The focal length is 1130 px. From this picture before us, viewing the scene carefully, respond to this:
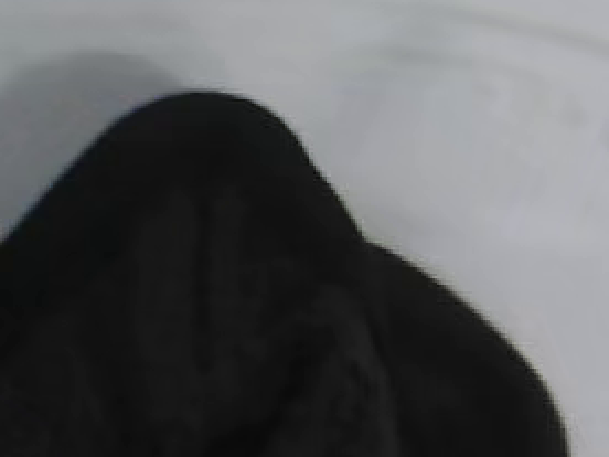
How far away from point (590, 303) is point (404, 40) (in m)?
0.04

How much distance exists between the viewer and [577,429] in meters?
0.15

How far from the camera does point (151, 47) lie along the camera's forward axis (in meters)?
0.15

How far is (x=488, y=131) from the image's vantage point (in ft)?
0.50

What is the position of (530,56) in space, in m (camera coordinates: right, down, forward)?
(0.029, -0.022, 0.154)

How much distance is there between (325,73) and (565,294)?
1.69 inches

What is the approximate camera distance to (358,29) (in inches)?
6.02

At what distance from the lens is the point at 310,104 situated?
0.497 feet

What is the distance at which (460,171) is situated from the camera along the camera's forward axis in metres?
0.15

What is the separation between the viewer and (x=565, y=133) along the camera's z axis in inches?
6.07

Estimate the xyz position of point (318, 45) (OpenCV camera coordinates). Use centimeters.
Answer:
(0.2, -2.4, 15.2)

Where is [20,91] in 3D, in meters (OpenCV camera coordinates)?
(-0.037, -0.018, 0.149)

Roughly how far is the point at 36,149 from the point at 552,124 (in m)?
0.07

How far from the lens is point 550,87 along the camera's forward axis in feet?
0.51

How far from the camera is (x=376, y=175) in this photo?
0.15m
